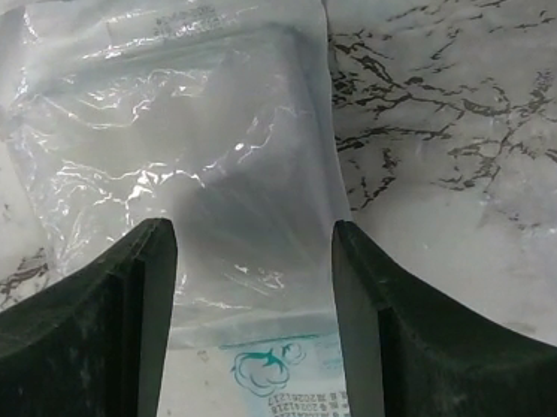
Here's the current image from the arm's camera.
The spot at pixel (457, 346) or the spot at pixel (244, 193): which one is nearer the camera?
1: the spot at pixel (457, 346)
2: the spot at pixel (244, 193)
1
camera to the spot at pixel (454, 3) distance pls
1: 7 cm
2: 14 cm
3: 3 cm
2
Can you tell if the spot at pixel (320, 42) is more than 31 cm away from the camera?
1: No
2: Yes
1
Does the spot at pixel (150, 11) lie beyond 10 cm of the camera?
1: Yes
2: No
1
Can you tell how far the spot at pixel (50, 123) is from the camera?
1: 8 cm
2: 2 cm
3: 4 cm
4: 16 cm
4
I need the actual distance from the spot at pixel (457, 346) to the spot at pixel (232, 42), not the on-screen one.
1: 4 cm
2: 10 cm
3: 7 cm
2
